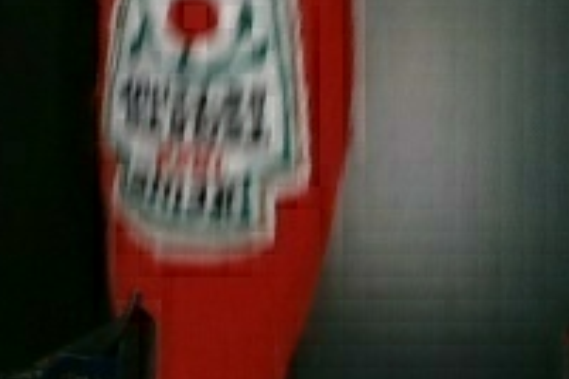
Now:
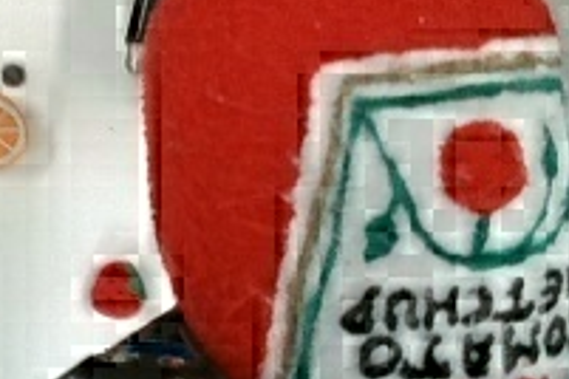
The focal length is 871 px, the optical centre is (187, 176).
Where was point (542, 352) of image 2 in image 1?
moved
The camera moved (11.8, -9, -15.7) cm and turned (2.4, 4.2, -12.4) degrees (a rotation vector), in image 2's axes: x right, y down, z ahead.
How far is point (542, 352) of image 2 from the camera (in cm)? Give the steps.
Match in image 1: it moved, so can't triangulate
Depth by eye: about 12.5 cm
